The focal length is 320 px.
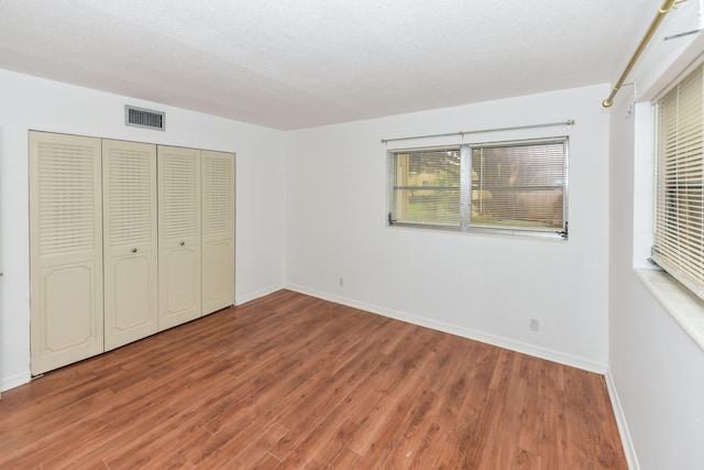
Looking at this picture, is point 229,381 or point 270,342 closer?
point 229,381

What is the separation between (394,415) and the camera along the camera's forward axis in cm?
221

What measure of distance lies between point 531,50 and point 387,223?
230 centimetres

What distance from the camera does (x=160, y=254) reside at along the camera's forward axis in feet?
11.4

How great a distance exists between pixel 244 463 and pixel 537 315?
270cm

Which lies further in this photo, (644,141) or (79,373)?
(79,373)

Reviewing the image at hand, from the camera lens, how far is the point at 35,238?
2.60 meters

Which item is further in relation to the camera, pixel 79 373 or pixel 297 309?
pixel 297 309

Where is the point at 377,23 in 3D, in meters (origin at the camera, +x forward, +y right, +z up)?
(1.77, 0.14, 1.17)

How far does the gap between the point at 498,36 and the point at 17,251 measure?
3.80 meters

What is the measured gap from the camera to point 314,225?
15.4 feet

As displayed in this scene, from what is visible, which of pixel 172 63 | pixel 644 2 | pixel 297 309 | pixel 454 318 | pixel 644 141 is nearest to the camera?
pixel 644 2

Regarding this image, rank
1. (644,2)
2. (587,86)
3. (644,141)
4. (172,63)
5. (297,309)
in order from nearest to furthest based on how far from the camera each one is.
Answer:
1. (644,2)
2. (644,141)
3. (172,63)
4. (587,86)
5. (297,309)

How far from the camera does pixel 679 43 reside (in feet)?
4.41

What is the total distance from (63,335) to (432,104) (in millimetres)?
4043

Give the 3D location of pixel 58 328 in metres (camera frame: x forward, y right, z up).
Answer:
(2.75, -2.51, -0.80)

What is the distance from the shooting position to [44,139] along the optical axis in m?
2.60

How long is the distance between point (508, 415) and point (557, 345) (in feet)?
3.62

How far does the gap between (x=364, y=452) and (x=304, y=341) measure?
1.55m

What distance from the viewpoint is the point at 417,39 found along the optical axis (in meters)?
1.94

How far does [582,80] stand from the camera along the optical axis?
2.61m

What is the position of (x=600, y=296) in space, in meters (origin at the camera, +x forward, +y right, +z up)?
(2.74, 2.12, -0.53)

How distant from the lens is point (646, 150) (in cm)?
188
